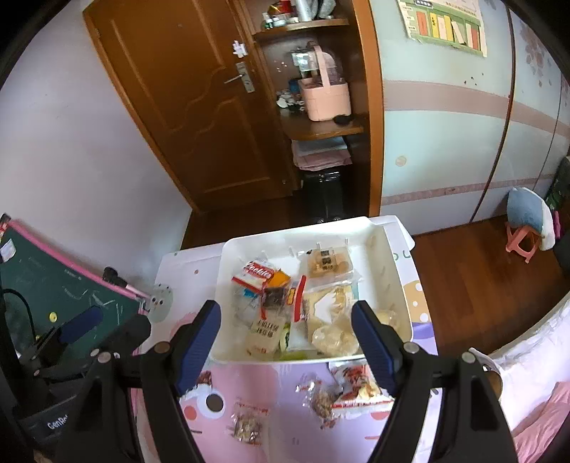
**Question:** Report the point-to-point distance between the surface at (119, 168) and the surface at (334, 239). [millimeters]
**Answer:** ~1251 millimeters

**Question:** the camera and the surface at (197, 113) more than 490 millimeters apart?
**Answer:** yes

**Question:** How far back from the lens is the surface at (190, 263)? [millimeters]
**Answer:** ~555 millimeters

